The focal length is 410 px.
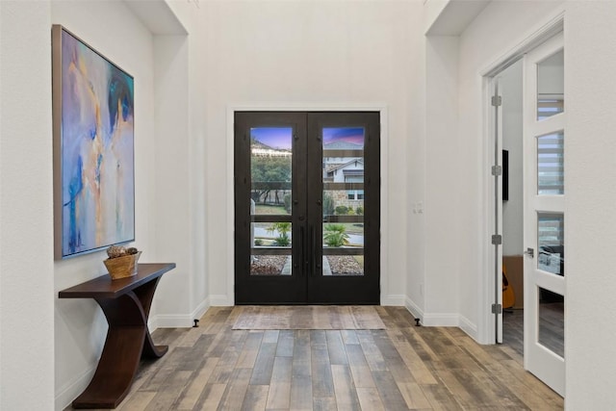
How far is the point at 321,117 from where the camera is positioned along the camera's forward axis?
4781mm

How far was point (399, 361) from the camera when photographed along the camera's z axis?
3.09 m

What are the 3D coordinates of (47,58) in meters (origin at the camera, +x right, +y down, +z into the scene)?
(-0.94, -0.53, 1.46)

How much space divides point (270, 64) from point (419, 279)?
116 inches

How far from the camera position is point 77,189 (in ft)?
8.20

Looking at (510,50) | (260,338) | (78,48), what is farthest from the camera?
(260,338)

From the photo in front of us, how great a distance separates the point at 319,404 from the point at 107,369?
1.42 metres

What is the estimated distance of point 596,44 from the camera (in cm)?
158

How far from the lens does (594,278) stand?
63.5 inches

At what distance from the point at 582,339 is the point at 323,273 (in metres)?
3.28

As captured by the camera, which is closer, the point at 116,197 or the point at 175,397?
the point at 175,397

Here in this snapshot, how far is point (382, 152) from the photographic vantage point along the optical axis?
4754 mm

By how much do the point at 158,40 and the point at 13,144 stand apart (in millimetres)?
2971

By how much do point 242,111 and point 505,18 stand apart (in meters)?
2.85

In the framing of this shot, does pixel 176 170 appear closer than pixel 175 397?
No

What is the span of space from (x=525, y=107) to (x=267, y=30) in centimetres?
306

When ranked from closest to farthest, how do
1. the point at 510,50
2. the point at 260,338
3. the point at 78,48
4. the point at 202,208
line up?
1. the point at 78,48
2. the point at 510,50
3. the point at 260,338
4. the point at 202,208

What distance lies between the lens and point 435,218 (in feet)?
13.2

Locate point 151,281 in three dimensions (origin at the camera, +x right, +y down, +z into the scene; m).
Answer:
(-1.16, 0.56, 3.02)

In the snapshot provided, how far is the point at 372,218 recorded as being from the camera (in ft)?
15.7

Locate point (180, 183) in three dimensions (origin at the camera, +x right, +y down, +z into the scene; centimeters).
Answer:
(-123, -21, 393)

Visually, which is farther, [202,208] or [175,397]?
[202,208]

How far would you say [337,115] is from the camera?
479 centimetres
